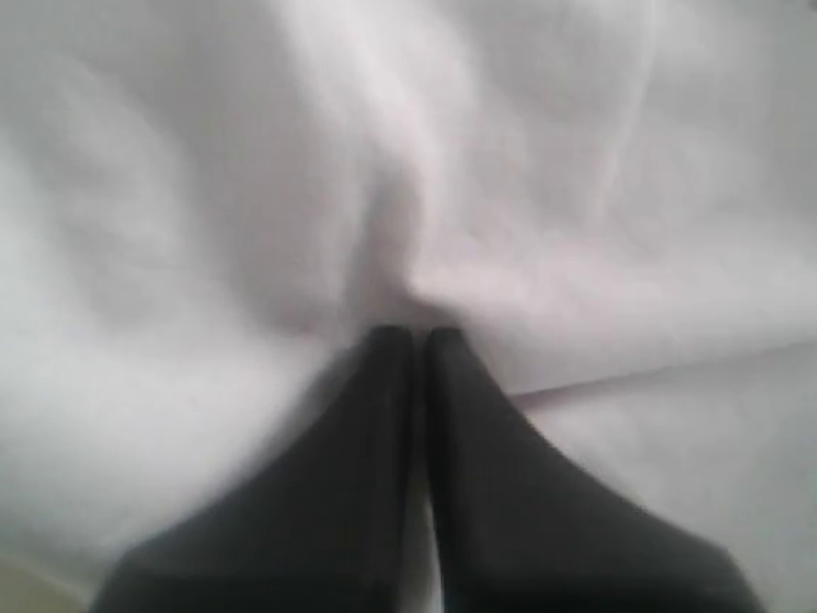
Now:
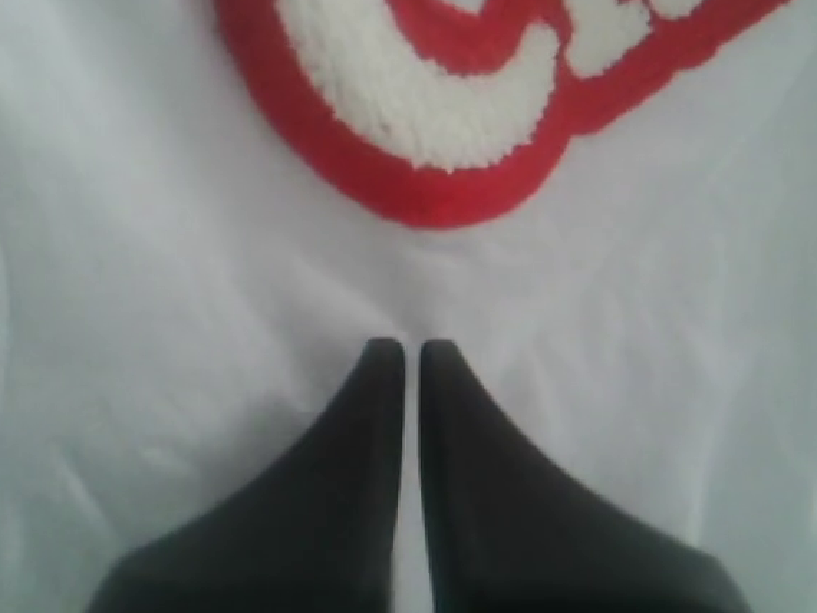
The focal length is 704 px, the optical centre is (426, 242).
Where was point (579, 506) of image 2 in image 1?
on the gripper
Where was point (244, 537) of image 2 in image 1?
on the gripper
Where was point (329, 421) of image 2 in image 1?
on the gripper
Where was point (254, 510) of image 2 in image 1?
on the gripper
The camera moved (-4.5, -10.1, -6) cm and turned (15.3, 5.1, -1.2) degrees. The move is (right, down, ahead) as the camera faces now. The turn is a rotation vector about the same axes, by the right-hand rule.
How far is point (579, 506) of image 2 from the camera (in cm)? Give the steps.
Same point in image 1: it moves with the camera, so can't triangulate
Estimated depth ≈ 7.5 cm
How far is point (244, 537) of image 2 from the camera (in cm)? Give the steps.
Same point in image 1: it moves with the camera, so can't triangulate
Estimated depth ≈ 6.7 cm
